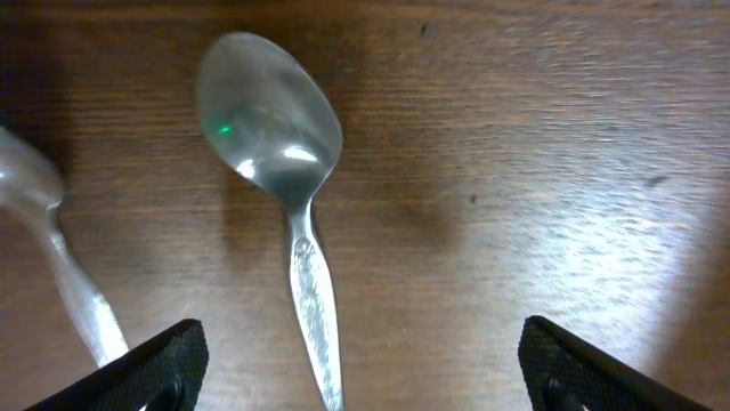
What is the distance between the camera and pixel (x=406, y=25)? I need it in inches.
3.1 inches.
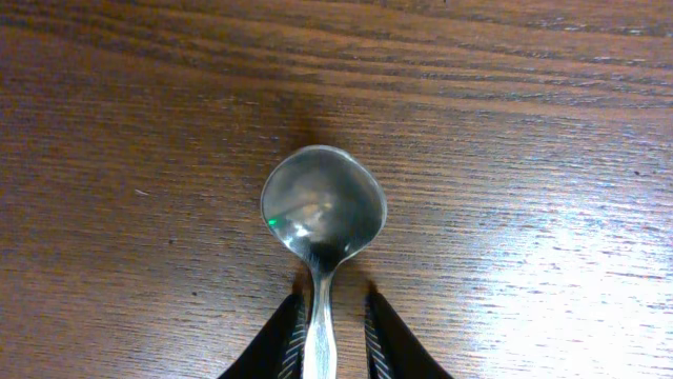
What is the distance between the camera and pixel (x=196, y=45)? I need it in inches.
2.8 inches.
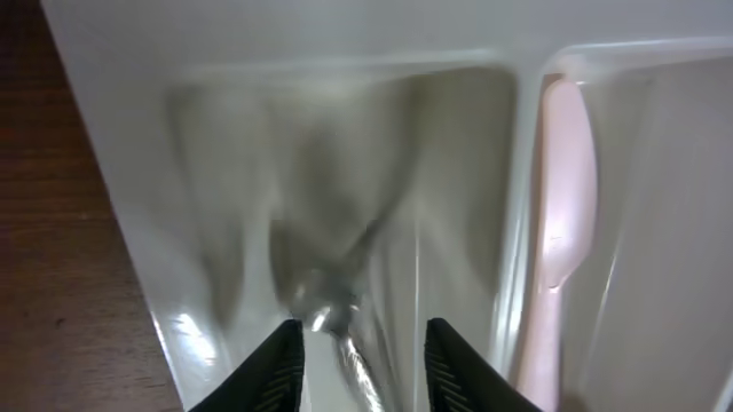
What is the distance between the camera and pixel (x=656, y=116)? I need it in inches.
5.1 inches.
